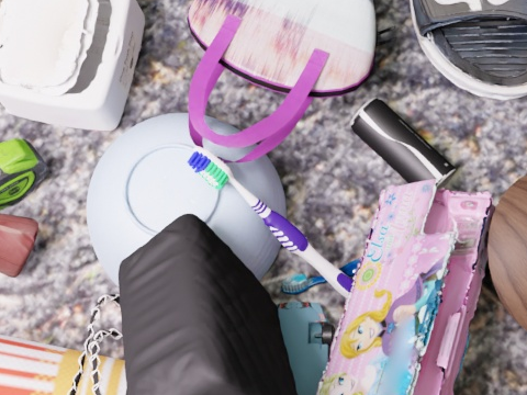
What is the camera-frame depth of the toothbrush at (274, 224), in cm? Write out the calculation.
Edge pixels: (193, 153), (352, 287)
Actual size parallel to the image plane ≈ 14.3 cm
Size in pixels = √((352 - 193)² + (287 - 153)²) = 208 px
Focal length ≈ 1010 px
Depth = focal length · actual size / size in pixels = 1010 · 14.3 / 208 = 69.4 cm
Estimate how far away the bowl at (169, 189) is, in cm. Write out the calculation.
Edge pixels: (86, 197), (285, 197)
Actual size parallel to the image plane ≈ 14.2 cm
Size in pixels = 285 - 86 = 199 px
Depth = focal length · actual size / size in pixels = 1010 · 14.2 / 199 = 72.1 cm
